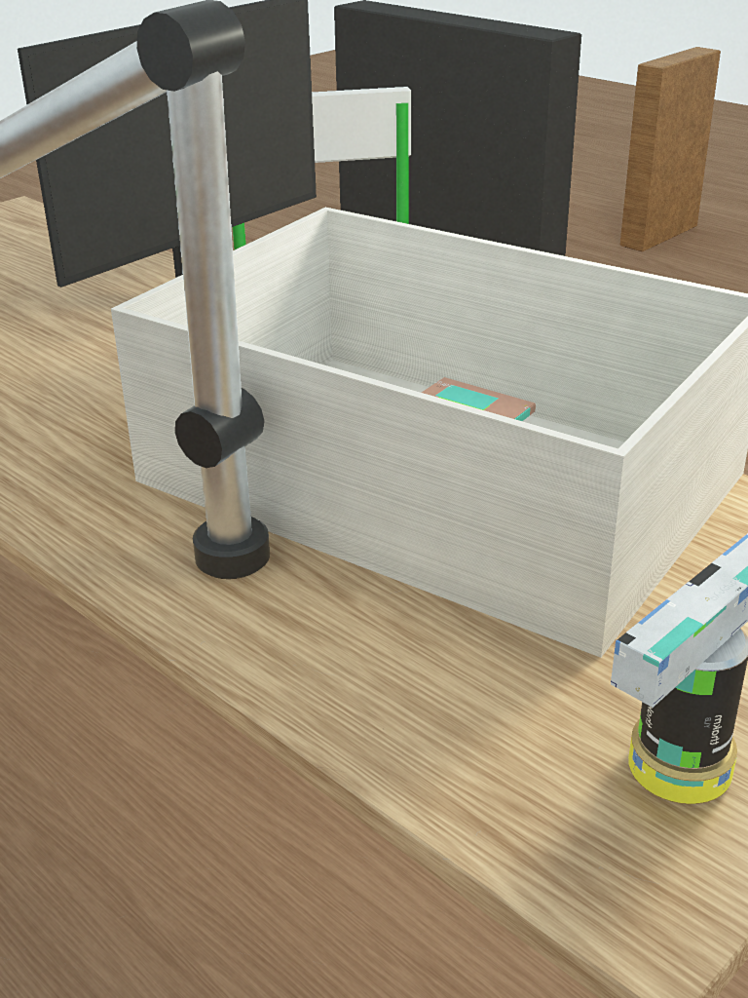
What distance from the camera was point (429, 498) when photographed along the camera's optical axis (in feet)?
3.740

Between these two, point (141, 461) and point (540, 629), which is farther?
point (141, 461)

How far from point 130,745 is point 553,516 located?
1.235 m

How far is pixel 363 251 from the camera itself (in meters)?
1.544

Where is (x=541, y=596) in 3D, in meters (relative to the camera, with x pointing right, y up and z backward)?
(0.159, -0.093, -1.116)

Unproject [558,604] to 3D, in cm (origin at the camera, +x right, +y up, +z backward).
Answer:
(17.5, -10.0, -110.8)

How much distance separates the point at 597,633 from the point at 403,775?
0.791 ft

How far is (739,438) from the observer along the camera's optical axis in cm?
132.1

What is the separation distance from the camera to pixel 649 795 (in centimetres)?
96.1

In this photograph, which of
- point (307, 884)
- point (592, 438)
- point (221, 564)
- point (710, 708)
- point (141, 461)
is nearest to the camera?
point (710, 708)

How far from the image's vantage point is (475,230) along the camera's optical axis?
3.290 metres

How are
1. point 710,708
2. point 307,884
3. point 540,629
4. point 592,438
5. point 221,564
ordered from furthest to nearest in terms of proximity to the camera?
1. point 307,884
2. point 592,438
3. point 221,564
4. point 540,629
5. point 710,708

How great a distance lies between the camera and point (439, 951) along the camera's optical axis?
1696 mm

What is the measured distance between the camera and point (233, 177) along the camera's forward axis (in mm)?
1779

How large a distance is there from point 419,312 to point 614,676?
78.9 cm

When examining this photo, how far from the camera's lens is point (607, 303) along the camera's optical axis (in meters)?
1.376

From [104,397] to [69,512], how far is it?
11.29 inches

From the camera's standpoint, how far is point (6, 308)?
6.058 ft

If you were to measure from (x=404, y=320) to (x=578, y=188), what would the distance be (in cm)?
336.8

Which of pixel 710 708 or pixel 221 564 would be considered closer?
pixel 710 708

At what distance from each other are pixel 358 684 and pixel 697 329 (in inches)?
22.84

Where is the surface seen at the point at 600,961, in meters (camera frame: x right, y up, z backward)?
(0.160, -0.327, -0.829)

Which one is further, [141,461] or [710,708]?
[141,461]
